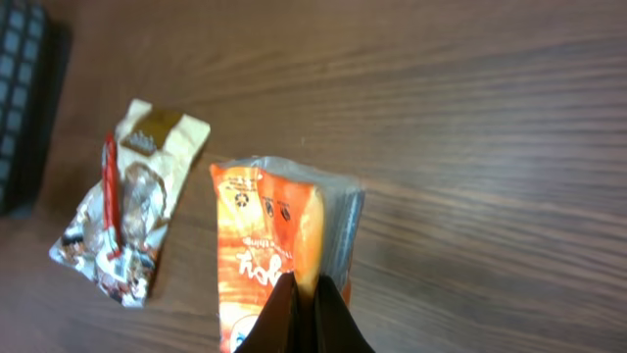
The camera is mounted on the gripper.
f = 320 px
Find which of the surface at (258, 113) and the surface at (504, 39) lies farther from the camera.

The surface at (258, 113)

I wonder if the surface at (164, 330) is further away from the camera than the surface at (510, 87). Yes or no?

Yes

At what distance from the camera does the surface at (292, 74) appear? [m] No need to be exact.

0.32 m

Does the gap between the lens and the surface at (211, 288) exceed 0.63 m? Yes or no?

No

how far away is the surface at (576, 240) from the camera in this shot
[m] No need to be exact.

0.21 m

